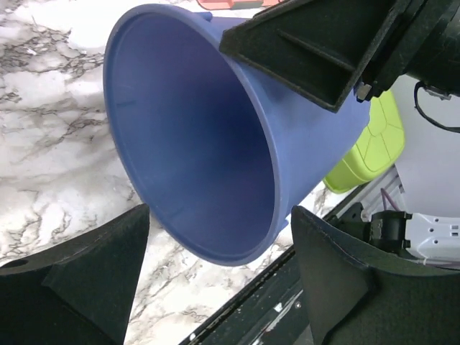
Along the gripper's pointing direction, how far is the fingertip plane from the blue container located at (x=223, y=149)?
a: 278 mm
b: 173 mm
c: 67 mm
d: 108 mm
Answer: b
